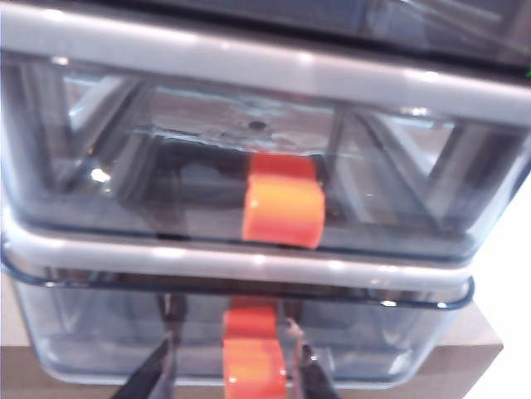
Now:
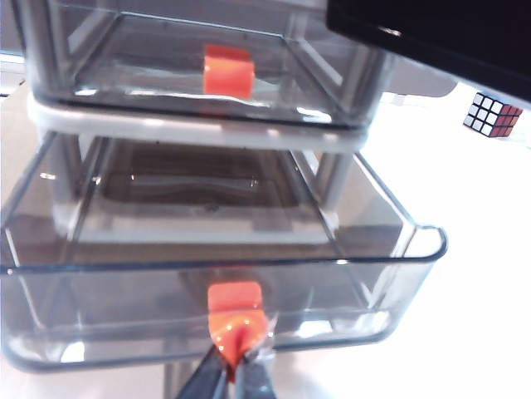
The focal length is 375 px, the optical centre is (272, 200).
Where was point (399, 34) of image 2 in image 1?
moved
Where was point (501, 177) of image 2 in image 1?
out of view
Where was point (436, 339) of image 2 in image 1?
out of view
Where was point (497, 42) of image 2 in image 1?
moved
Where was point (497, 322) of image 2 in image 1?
out of view
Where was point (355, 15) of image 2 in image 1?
moved
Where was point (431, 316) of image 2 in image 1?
out of view
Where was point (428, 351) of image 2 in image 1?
out of view
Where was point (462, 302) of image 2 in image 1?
out of view
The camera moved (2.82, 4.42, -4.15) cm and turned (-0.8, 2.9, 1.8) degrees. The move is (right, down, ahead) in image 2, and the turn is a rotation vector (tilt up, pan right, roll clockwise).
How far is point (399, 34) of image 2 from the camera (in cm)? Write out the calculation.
Match in image 1: it moved, so can't triangulate
Depth ~ 11.7 cm
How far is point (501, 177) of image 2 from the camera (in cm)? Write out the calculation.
Match in image 1: out of view, so can't triangulate
Depth ~ 54.0 cm
